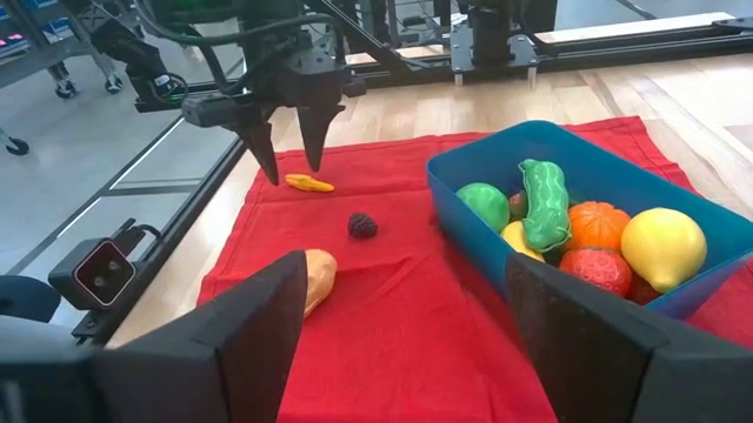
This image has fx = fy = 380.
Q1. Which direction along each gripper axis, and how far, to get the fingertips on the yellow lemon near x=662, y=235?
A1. 16.7 cm right, then 4.1 cm down, then 11.6 cm forward

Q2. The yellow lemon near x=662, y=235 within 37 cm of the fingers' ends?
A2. yes

